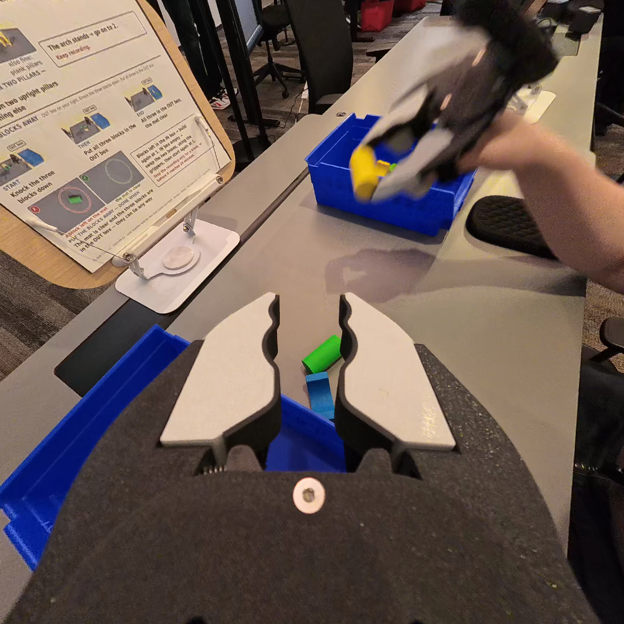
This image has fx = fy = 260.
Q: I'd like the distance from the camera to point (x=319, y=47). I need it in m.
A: 1.160 m
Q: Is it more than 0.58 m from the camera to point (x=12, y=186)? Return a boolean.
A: false
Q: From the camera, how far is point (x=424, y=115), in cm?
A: 29.0 cm
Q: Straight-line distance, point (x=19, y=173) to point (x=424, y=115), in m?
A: 0.437 m
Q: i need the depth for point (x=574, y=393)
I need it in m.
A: 0.334 m
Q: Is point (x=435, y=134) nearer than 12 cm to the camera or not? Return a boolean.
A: false
